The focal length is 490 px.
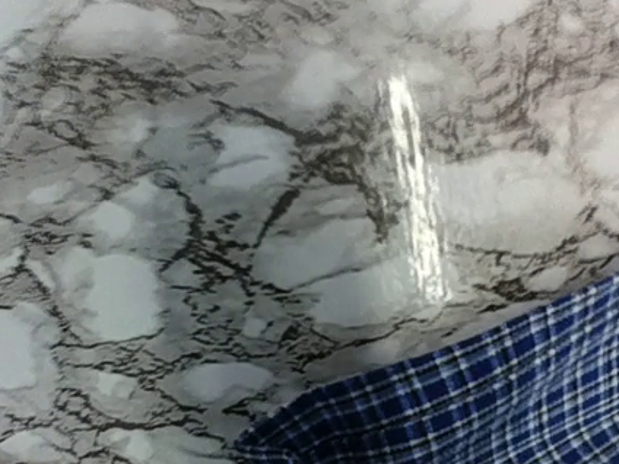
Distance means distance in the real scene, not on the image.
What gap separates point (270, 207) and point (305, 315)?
0.97 inches

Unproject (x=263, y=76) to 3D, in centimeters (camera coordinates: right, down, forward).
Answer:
(-1.0, -3.5, 10.8)

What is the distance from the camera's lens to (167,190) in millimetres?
109

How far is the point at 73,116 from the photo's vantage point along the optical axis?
11.3 cm

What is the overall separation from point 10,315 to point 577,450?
0.145 meters

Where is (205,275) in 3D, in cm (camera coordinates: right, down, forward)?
(-2.3, 0.9, 10.8)

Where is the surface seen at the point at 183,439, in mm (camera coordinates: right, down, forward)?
(-30, 49, 107)

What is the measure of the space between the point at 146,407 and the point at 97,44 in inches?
3.62

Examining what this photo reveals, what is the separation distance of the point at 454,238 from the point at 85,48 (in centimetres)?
10.2

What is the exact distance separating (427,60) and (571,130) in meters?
0.037

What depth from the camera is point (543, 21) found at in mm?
103

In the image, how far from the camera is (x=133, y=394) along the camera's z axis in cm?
10.9

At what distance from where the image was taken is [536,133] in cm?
10.2

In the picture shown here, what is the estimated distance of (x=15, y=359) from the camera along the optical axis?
11.2 cm

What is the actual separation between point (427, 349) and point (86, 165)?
0.091 metres

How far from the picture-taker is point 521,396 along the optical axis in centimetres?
9.6

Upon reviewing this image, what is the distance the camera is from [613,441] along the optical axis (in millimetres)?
92

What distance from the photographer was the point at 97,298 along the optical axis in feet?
0.362
